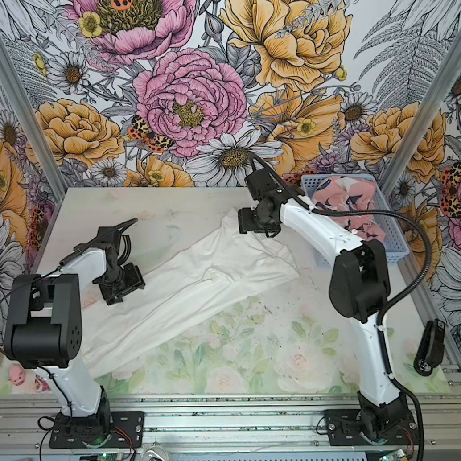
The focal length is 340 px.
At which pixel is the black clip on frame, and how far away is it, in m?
(429, 356), 0.815 m
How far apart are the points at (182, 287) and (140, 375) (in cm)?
25.1
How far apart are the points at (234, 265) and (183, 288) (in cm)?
17.3
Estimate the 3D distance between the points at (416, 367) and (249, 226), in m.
0.541
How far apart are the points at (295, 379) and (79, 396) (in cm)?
50.6
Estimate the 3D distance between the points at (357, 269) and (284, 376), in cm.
39.7
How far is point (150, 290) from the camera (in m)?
0.971
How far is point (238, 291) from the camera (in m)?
0.973
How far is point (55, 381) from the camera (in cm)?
54.4
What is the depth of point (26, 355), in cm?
48.9
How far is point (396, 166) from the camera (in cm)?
116.9
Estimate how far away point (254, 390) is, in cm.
81.1
